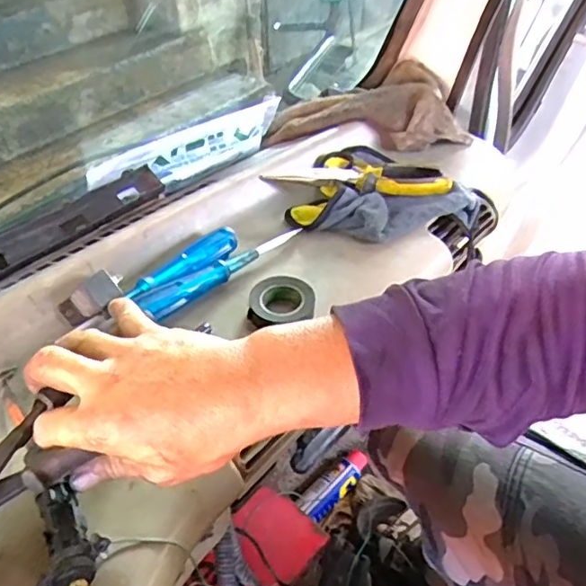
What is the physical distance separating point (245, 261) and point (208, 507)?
21.7 cm

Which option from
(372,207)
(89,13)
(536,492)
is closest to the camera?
(536,492)

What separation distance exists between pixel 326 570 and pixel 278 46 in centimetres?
182.2

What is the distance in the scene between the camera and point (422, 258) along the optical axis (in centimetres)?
57.2

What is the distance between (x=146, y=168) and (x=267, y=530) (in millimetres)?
543

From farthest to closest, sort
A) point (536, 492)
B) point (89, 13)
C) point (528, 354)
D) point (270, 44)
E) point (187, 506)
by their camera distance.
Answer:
point (270, 44) > point (89, 13) > point (536, 492) > point (187, 506) > point (528, 354)

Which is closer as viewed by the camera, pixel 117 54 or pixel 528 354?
pixel 528 354

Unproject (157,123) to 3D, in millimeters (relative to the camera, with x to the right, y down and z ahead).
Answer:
(-489, -613, 2083)

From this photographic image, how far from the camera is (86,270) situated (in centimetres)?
48.4

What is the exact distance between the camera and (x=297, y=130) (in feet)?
2.207

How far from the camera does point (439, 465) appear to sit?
515mm

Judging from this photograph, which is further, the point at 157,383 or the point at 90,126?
the point at 90,126

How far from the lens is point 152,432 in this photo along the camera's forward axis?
1.037 feet

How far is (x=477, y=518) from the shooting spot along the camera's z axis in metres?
0.484

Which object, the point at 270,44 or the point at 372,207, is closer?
the point at 372,207

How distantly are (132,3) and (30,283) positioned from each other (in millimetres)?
1705

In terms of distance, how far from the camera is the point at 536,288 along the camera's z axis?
0.323 meters

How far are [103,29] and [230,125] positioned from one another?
1.601 meters

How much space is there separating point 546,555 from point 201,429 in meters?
0.308

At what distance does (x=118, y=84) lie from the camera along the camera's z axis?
195.7 centimetres

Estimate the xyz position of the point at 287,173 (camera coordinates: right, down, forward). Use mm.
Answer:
(-6, -122, 594)

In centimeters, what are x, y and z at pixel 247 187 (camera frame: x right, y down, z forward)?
(-4.6, -10.7, 58.4)

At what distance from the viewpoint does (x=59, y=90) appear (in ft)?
6.121
